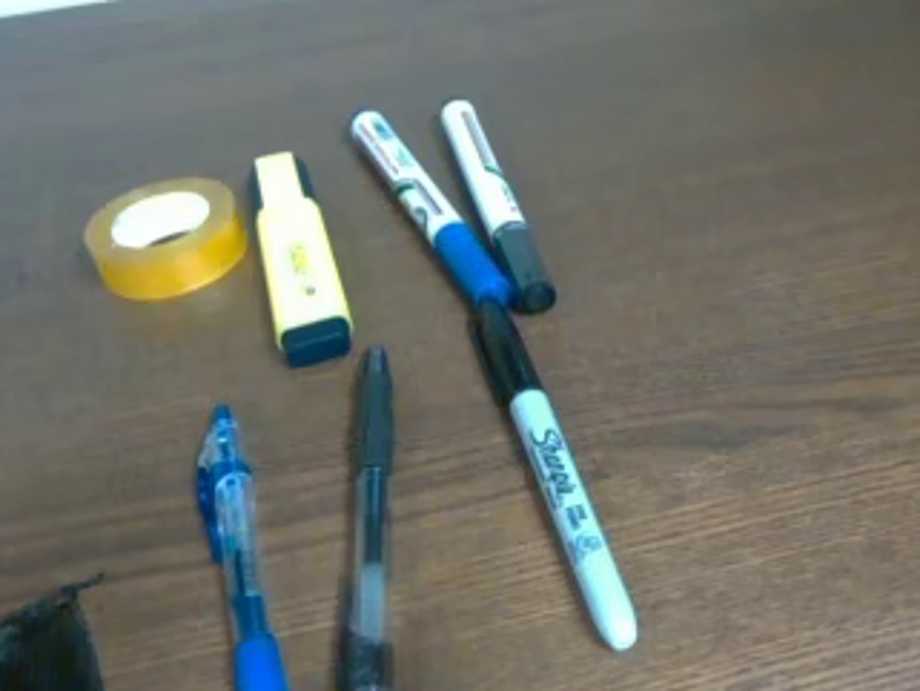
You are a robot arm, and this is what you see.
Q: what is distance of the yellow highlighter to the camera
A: 319 millimetres
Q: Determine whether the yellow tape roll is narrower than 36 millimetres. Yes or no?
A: no
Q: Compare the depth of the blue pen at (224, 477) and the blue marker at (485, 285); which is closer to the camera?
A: the blue pen
